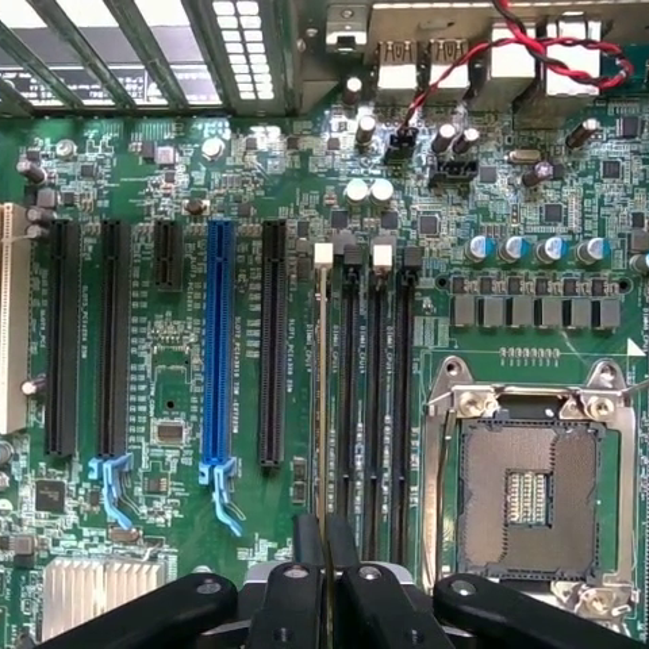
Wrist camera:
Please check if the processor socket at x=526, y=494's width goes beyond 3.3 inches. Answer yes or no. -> No
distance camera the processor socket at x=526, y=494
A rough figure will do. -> 0.20 metres
